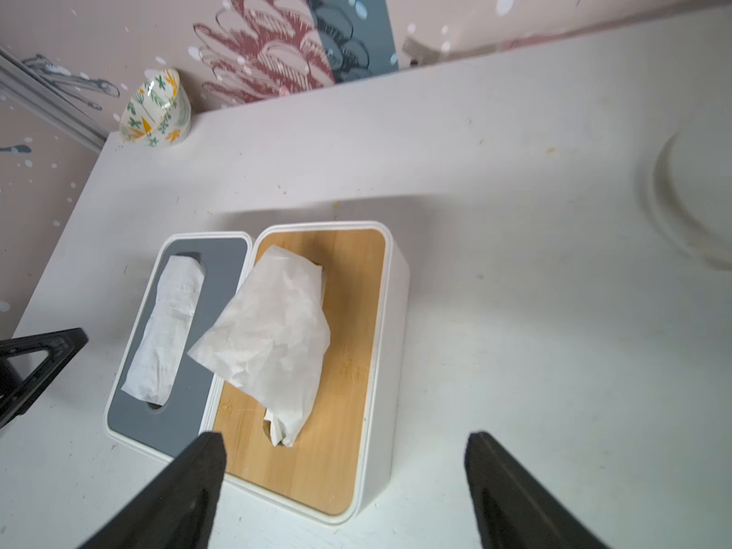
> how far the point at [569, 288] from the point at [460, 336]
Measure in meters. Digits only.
0.079
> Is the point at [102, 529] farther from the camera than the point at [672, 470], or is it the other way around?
point at [672, 470]
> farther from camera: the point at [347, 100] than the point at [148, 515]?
Yes
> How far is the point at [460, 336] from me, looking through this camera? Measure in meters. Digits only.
0.238
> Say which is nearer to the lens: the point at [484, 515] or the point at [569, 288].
point at [484, 515]
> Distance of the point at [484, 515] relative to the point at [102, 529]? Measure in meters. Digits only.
0.090
